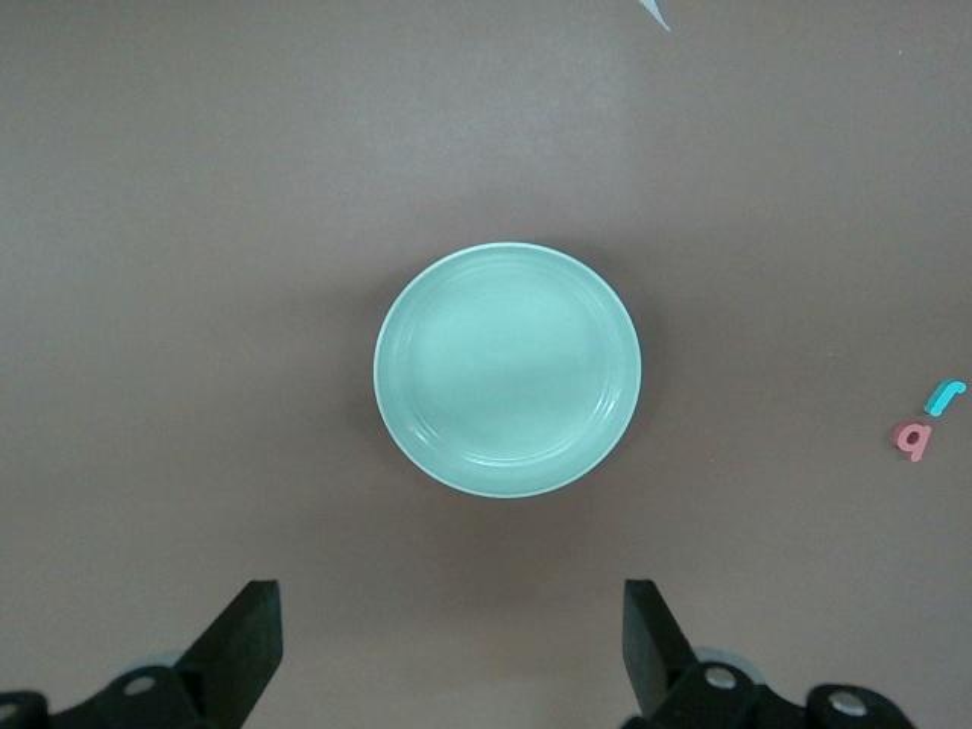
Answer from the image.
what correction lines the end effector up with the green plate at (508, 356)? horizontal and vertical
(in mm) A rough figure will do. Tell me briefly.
About 23 mm to the right and 48 mm up.
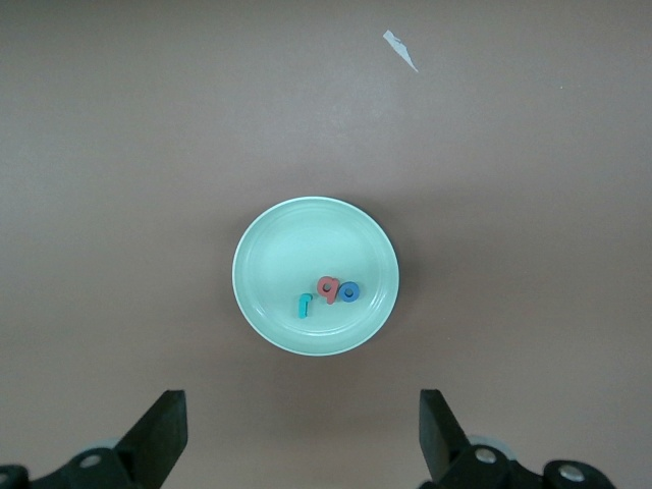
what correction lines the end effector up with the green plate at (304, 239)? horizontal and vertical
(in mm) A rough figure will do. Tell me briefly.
About 20 mm to the left and 45 mm up.
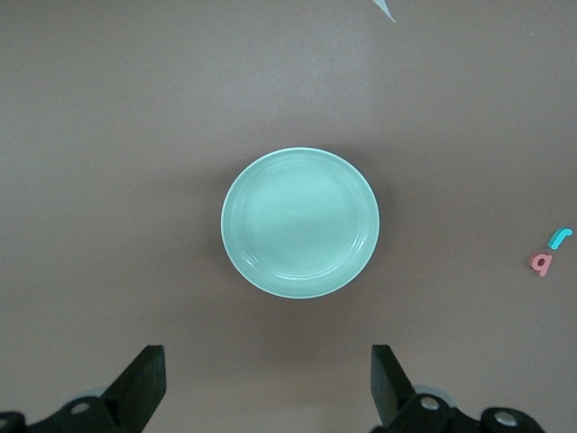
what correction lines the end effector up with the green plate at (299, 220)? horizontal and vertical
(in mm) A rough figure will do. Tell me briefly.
About 21 mm to the right and 36 mm up.
